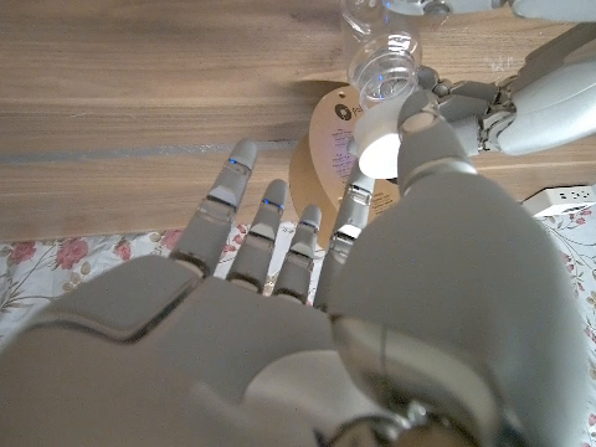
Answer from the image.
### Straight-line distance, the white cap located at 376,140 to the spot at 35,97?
Around 36.8 cm.

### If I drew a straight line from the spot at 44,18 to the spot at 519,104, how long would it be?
Around 36.2 cm.

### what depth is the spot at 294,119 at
Around 37.2 cm.

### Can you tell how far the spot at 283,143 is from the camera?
Around 41.1 cm.

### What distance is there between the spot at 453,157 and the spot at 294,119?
Around 30.9 cm.

